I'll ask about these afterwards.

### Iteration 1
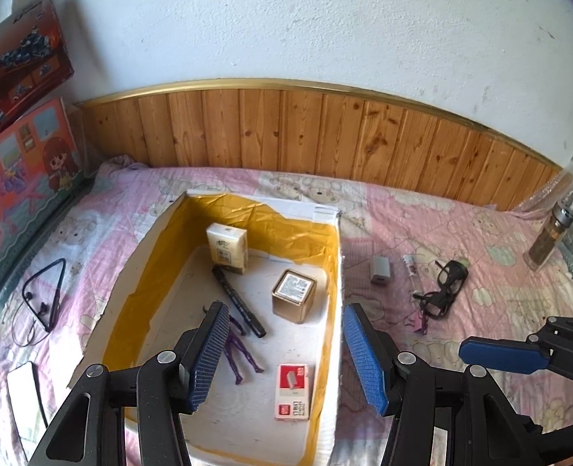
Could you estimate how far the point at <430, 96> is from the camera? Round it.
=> About 45 centimetres.
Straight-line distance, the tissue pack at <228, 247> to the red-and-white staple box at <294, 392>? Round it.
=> About 21 centimetres.

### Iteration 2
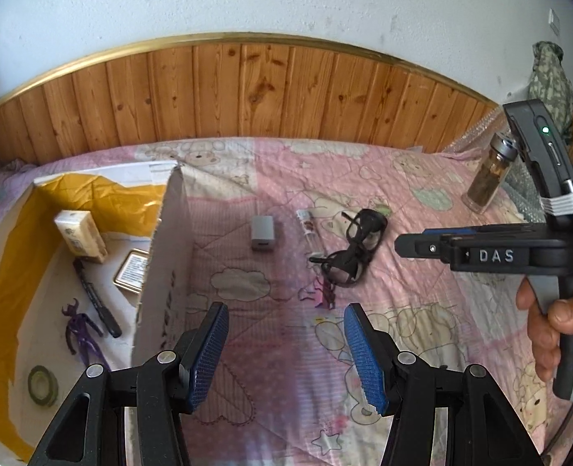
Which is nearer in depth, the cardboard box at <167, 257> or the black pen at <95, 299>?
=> The cardboard box.
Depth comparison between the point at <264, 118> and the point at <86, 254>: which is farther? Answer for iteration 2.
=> The point at <264, 118>.
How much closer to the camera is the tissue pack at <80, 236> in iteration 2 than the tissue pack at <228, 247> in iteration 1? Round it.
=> 12 centimetres.
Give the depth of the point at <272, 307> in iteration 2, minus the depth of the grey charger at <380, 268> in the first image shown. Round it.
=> -12 centimetres.
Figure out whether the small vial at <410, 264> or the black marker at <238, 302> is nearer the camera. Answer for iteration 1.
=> The black marker.
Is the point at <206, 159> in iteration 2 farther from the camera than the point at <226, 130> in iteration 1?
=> No.
